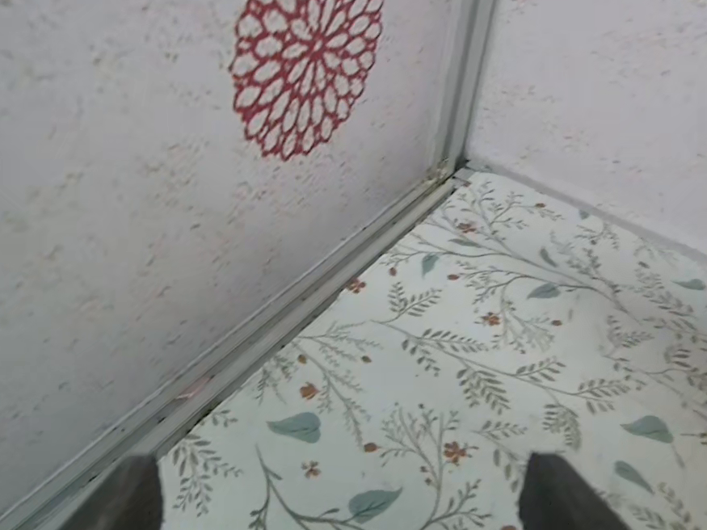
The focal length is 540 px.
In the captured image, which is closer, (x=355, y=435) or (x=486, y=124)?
(x=355, y=435)

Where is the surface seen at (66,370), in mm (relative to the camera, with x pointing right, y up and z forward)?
(-169, -55, 331)

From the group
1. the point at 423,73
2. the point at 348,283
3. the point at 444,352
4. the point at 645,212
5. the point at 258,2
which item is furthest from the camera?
the point at 645,212

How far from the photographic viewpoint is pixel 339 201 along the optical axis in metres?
0.484

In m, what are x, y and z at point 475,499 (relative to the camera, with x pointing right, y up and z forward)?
(0.066, -0.117, 0.321)

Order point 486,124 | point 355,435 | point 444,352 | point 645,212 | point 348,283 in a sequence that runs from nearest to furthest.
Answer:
point 355,435
point 444,352
point 348,283
point 645,212
point 486,124

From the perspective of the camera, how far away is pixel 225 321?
43.1cm

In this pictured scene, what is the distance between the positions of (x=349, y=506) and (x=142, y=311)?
0.552 ft

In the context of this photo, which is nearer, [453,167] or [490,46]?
[490,46]

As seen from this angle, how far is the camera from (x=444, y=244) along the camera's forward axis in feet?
1.553

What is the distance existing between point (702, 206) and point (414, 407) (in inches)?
13.67

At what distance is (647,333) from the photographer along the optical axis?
1.374 ft

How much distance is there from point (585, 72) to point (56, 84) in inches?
18.14

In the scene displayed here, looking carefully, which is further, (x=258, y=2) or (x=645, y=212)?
(x=645, y=212)

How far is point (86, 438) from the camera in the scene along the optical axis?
36.8 cm

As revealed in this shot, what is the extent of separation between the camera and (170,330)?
1.267 feet

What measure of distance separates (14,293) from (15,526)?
5.25 inches

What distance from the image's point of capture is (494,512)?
0.317m

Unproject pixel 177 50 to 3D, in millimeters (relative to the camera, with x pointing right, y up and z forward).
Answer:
(-98, 112, 286)

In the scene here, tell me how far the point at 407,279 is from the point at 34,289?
0.257 metres

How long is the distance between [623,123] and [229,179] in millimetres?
381

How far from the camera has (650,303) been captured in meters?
0.441

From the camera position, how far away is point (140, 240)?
329 millimetres
